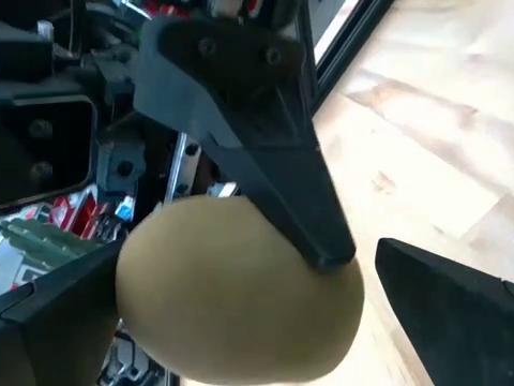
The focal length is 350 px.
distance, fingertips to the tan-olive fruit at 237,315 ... 32 mm
